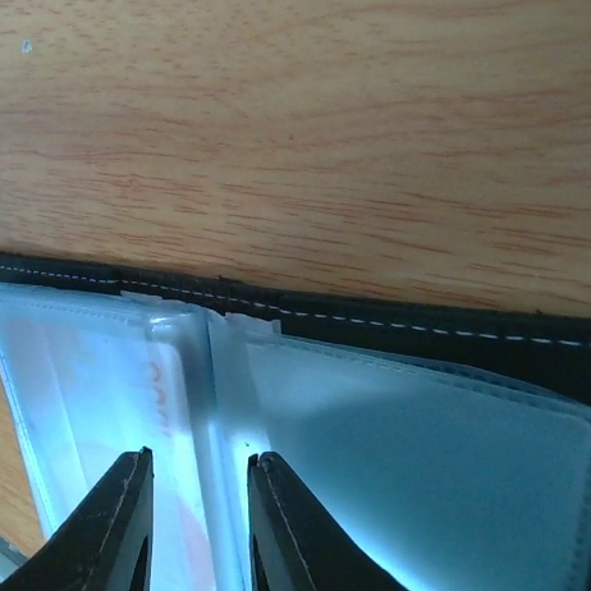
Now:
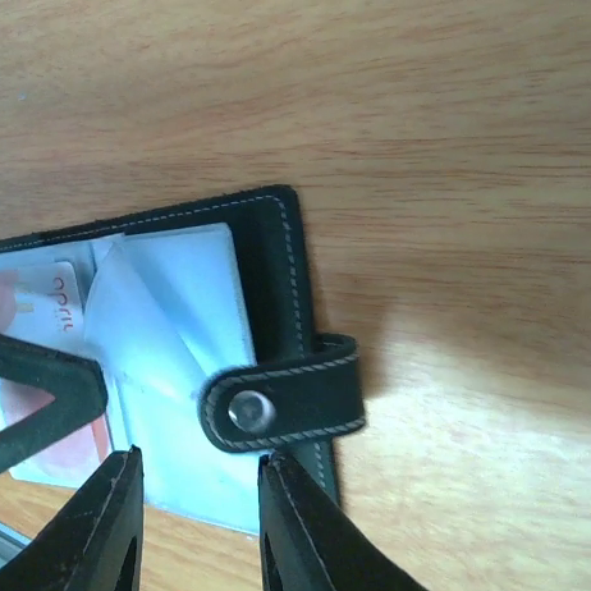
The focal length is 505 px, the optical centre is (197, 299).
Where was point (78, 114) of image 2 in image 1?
[126, 86]
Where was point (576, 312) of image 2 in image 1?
out of view
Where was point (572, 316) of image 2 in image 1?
out of view
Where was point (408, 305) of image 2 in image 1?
out of view
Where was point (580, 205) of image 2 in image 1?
out of view
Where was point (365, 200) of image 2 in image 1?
out of view
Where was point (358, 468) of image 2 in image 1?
out of view
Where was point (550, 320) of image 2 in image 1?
out of view
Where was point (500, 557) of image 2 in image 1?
out of view
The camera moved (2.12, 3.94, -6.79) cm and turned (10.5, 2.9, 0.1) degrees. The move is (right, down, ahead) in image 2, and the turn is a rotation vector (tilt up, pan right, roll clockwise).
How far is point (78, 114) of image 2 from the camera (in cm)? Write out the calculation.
Match in image 1: (126, 86)
Lens distortion: small
Without the rotation = (126, 86) rotated by (-10.5, -2.9, -0.1) degrees = (104, 187)
Disparity in y = 187 − 114 = 73 px
Pixels from centre = 187 − 299 = -112 px
Depth = (focal length × move down − pixels from centre × move ahead) / disparity = (505 × 3.94 − (-112) × (-6.79)) / 73 = (1989.7 − 760.48) / 73 = 1229.22 / 73 = 16.8 cm
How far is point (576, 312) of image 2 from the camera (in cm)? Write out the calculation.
Match in image 1: out of view, so can't triangulate
Estimated depth ≈ 10.5 cm
